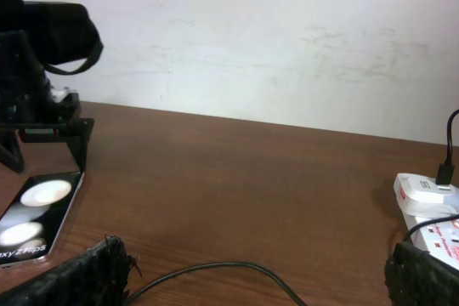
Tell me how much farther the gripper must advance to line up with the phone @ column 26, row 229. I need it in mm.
180
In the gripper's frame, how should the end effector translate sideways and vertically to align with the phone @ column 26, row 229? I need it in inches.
left by 10.9, down by 5.7
